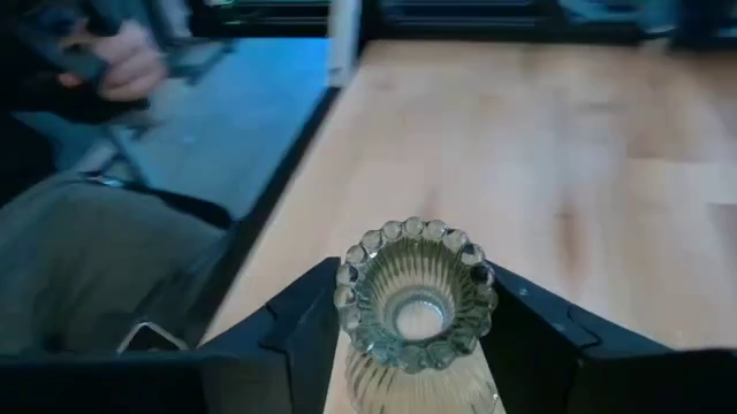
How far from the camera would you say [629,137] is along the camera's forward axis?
0.301m

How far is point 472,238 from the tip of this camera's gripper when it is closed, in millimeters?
158

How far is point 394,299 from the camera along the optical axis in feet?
0.313

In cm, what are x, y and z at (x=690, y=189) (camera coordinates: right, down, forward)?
(22.3, -1.3, 26.2)

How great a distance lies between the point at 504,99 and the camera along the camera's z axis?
352 millimetres

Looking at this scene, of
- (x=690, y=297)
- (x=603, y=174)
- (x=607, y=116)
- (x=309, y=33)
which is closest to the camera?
(x=690, y=297)

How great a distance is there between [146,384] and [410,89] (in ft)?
1.239

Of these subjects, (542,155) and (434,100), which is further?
(434,100)

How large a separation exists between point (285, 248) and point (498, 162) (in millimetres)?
180

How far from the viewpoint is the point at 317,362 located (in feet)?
0.251

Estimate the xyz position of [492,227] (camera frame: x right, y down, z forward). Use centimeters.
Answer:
(8.1, 1.4, 26.1)

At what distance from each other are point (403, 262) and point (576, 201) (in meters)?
0.219

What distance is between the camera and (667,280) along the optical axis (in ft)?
0.727

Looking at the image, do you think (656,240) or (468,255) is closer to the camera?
(468,255)

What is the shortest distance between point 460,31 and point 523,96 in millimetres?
132

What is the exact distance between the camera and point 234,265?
263mm

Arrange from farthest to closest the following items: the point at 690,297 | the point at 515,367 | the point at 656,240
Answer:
1. the point at 656,240
2. the point at 690,297
3. the point at 515,367

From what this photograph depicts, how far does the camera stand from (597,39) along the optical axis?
1.289 feet

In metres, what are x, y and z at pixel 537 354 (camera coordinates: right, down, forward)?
(0.030, 0.028, 0.070)

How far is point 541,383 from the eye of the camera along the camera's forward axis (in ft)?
0.225

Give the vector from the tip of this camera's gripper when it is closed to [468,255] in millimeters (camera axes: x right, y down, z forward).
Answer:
(11, -7, -20)

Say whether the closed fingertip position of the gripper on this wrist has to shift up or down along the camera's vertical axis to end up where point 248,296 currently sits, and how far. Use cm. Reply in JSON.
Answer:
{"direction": "down", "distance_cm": 4.1}

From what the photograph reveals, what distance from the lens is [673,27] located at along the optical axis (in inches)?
14.38

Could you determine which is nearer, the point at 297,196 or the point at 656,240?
the point at 656,240

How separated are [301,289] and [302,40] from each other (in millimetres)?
482

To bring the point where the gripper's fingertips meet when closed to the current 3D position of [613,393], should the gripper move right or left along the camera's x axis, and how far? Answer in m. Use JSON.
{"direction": "right", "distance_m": 0.022}
